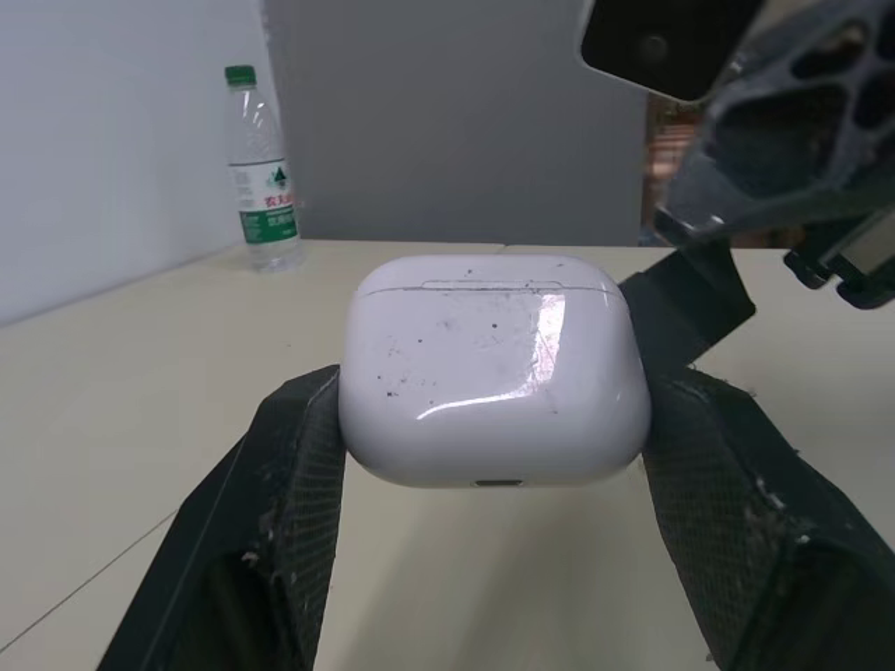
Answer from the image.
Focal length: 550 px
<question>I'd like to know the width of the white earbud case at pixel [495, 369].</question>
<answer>About 4.8 cm</answer>
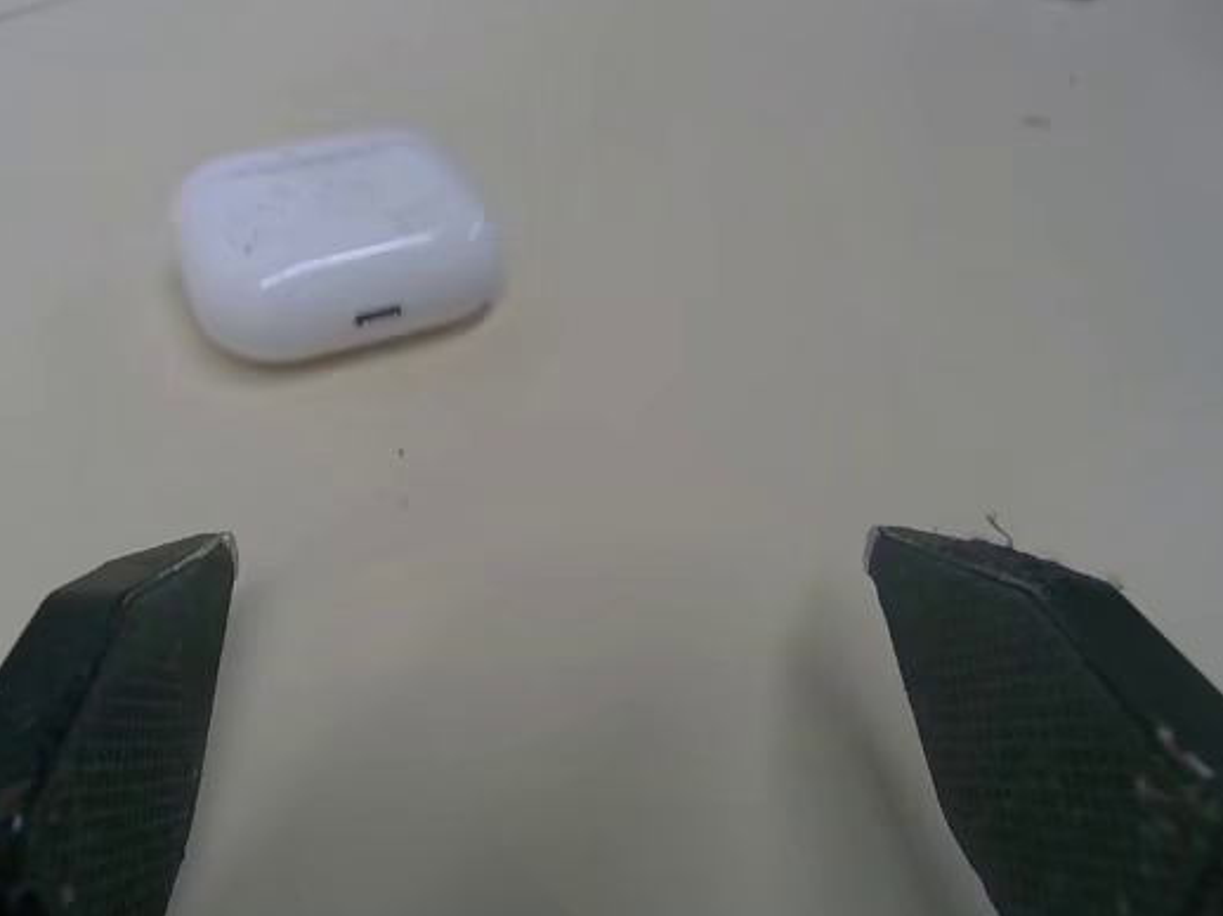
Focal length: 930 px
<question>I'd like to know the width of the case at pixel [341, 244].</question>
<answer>About 4.8 cm</answer>
